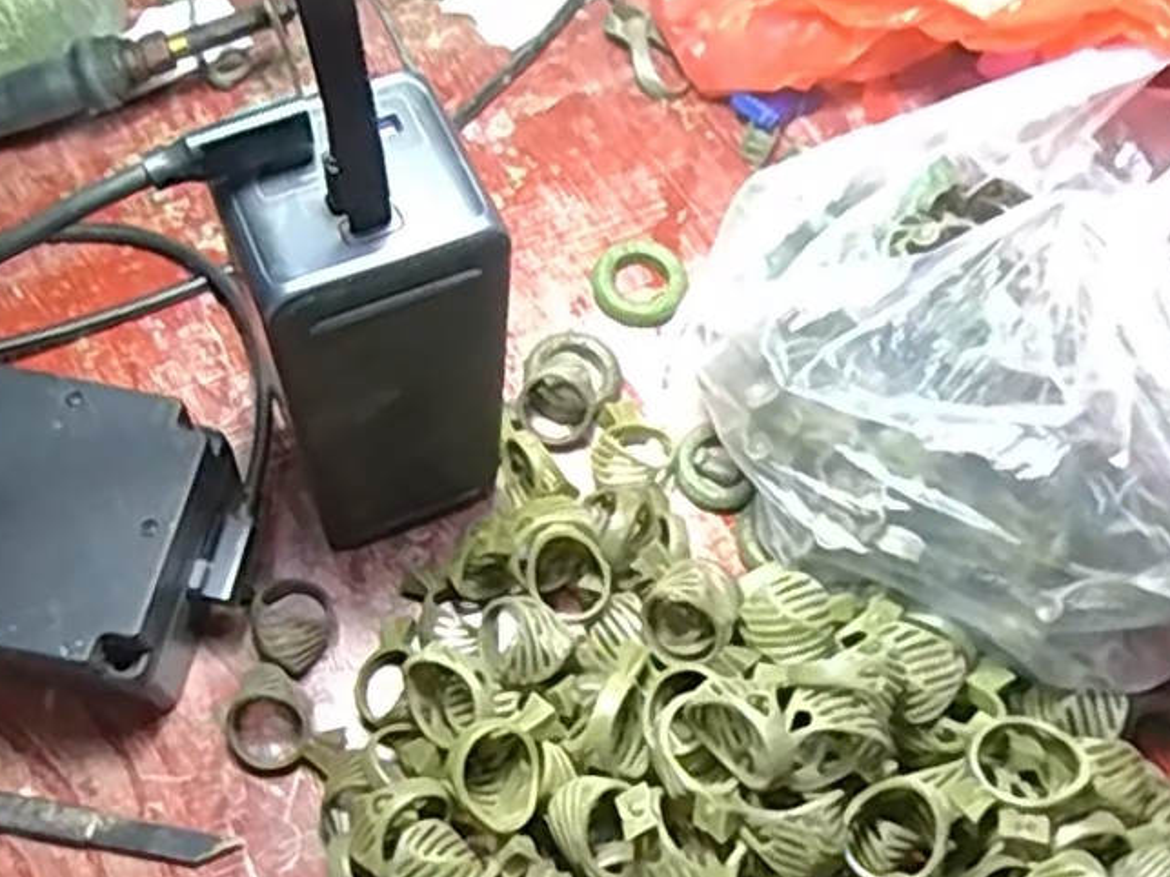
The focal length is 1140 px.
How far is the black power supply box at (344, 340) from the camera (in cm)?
29.3
